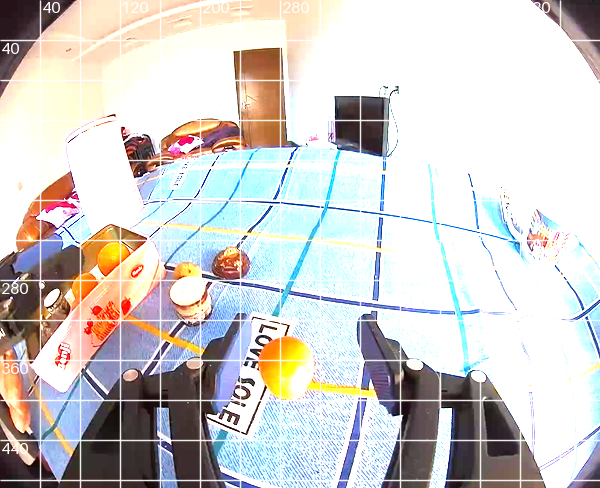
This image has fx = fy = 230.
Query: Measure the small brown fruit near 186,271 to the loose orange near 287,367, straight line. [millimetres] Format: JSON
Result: {"value_mm": 137}
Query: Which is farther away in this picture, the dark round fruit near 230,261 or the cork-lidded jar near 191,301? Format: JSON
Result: {"value": "dark round fruit"}
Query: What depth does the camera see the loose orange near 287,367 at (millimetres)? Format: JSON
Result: {"value_mm": 121}
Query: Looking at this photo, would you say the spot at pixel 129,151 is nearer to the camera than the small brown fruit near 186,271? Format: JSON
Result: {"value": false}
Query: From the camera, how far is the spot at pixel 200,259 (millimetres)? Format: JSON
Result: {"value_mm": 242}
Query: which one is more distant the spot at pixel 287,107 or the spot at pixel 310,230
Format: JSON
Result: {"value": "spot at pixel 287,107"}
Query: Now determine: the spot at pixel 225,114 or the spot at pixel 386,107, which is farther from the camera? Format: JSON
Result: {"value": "spot at pixel 225,114"}
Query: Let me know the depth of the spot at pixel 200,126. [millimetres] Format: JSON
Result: {"value_mm": 3000}
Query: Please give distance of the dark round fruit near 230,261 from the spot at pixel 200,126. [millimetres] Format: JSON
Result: {"value_mm": 3859}
